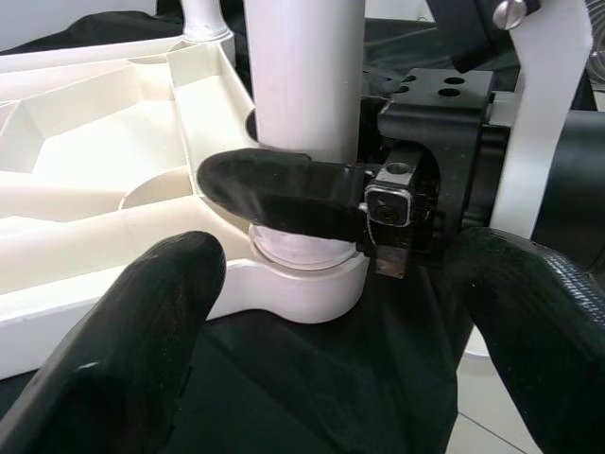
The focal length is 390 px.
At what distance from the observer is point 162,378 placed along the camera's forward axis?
64mm

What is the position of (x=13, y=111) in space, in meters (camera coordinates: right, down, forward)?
(-0.208, -0.083, 0.270)

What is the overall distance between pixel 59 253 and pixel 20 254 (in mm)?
14

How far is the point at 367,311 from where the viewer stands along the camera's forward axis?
17.8 centimetres

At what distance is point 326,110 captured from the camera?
11.8cm

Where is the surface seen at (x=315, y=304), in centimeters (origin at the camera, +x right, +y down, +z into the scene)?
(0.3, 3.2, 16.1)

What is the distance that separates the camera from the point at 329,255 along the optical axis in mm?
150

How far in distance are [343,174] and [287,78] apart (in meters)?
0.033

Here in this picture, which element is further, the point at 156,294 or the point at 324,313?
the point at 324,313

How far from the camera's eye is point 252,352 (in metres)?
0.160

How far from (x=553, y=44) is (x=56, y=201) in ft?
0.717

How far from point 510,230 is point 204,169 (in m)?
0.094

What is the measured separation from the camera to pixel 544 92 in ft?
0.276

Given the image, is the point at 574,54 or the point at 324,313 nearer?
the point at 574,54

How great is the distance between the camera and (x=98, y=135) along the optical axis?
28.3 centimetres

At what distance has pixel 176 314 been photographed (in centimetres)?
7.1

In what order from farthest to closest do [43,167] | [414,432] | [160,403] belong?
1. [43,167]
2. [414,432]
3. [160,403]

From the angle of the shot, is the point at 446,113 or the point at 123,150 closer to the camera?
the point at 446,113

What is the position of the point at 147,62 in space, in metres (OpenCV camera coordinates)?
(-0.143, -0.147, 0.340)

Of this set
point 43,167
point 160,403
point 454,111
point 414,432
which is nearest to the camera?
point 160,403

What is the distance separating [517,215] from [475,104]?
1.18 inches

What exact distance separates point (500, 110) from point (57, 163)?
26.6 cm

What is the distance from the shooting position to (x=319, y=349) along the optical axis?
16.2 cm
